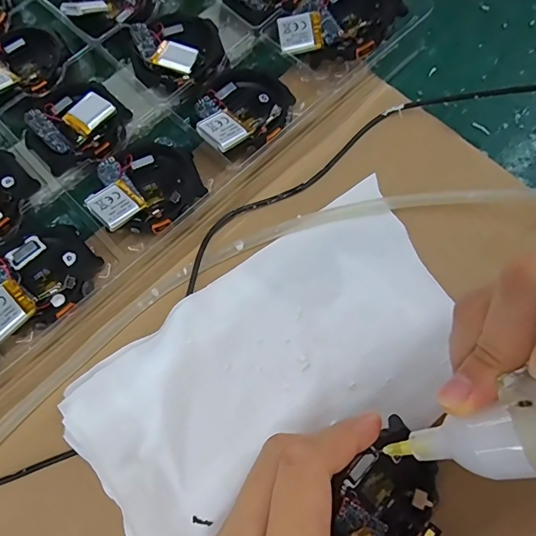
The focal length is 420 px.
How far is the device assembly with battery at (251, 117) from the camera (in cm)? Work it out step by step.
Opposite edges: (194, 105), (295, 104)
Real span ≈ 5.4 cm
Apparent span = sqrt((295 - 194)^2 + (105 - 104)^2) = 101 px
Depth = focal length * real span / apparent span = 420 * 5.4 / 101 = 22.5 cm
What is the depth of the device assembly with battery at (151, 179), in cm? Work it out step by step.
Opposite edges: (103, 224), (189, 151)
Real span ≈ 5.8 cm
Apparent span = sqrt((189 - 103)^2 + (224 - 151)^2) = 113 px
Depth = focal length * real span / apparent span = 420 * 5.8 / 113 = 21.6 cm
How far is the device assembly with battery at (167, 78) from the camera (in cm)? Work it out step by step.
Opposite edges: (131, 62), (218, 32)
Real span ≈ 5.3 cm
Apparent span = sqrt((218 - 131)^2 + (62 - 32)^2) = 92 px
Depth = focal length * real span / apparent span = 420 * 5.3 / 92 = 24.2 cm
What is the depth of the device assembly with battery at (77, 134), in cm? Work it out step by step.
Opposite edges: (26, 145), (125, 106)
Real span ≈ 5.8 cm
Apparent span = sqrt((125 - 26)^2 + (145 - 106)^2) = 106 px
Depth = focal length * real span / apparent span = 420 * 5.8 / 106 = 23.0 cm
